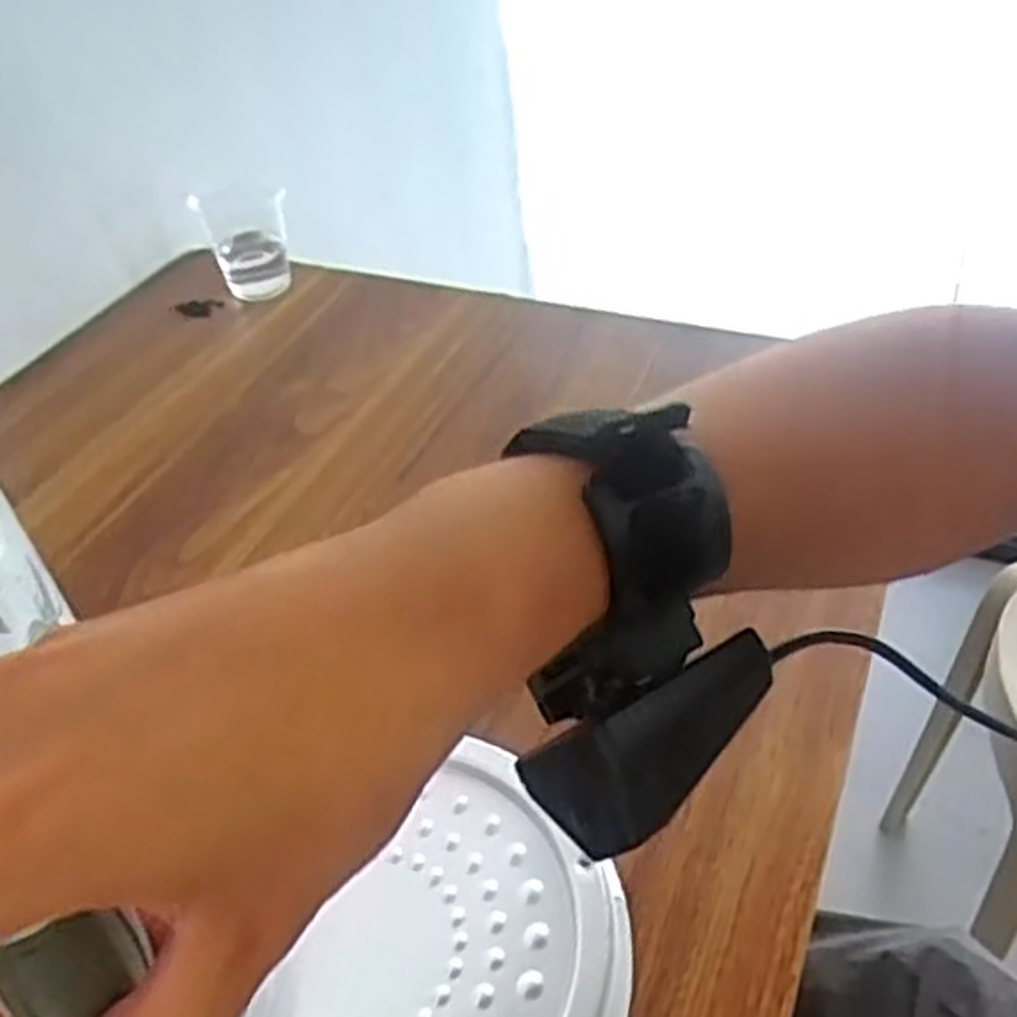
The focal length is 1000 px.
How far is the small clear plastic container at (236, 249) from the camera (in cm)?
80.1
